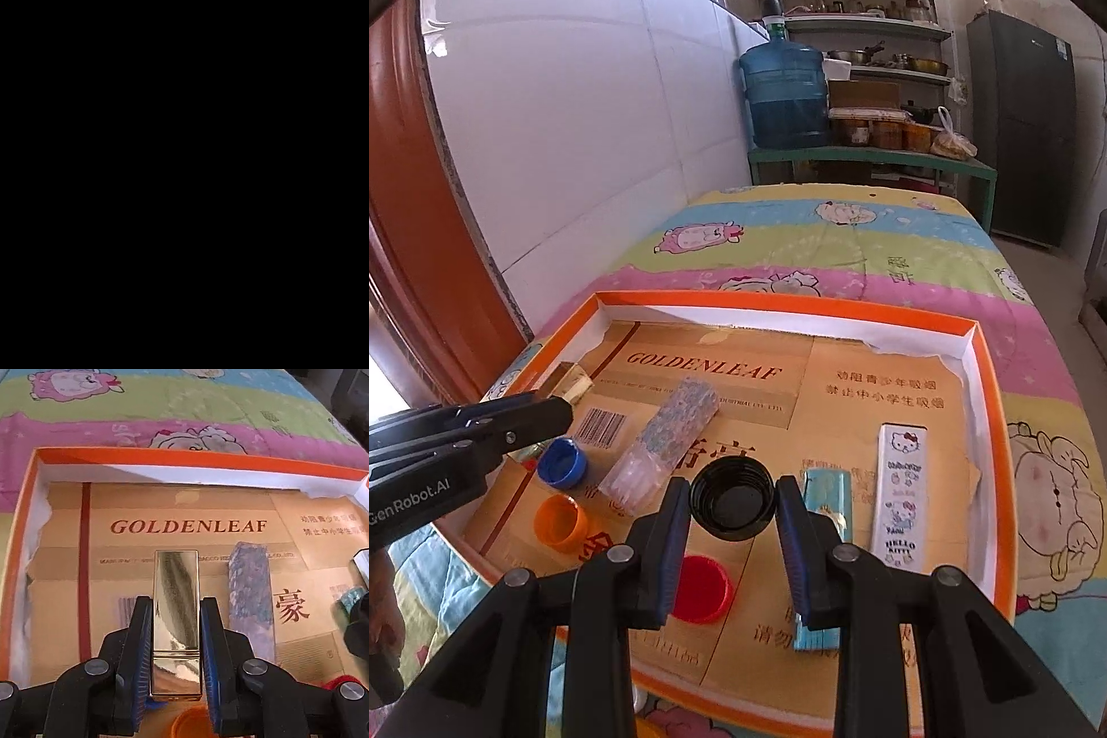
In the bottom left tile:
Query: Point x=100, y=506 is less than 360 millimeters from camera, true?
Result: yes
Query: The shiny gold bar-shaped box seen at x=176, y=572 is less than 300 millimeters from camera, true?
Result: yes
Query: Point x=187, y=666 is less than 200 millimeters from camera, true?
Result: yes
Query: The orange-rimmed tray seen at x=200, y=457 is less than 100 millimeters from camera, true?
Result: no
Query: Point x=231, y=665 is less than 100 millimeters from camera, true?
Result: yes
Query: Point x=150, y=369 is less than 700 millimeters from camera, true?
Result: yes
